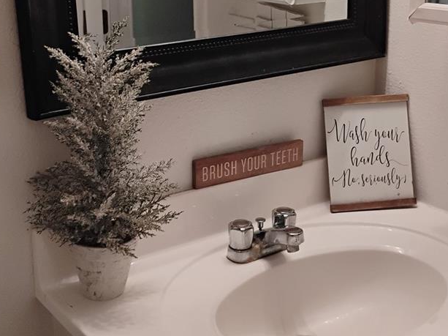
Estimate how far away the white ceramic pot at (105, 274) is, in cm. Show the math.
Endpoints: (73, 258), (132, 258)
Physical span ≈ 10.0 cm
Span in pixels = 132 − 73 = 59 px
Focal length ≈ 710 px
Distance from the camera = focal length × physical span ÷ span in pixels = 710 × 10.0 ÷ 59 = 120.3 cm
